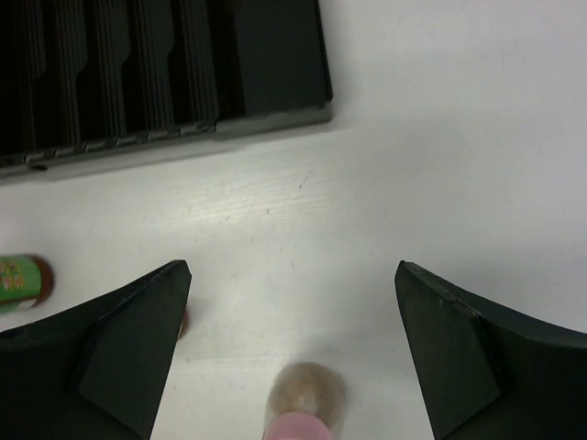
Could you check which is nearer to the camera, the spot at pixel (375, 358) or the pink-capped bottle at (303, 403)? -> pink-capped bottle at (303, 403)
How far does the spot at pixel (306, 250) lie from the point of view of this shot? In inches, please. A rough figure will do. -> 12
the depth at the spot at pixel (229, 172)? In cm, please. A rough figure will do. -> 33
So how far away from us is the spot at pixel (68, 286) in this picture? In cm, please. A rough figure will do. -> 34
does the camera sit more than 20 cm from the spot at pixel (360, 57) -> Yes
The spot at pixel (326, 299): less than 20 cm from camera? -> No
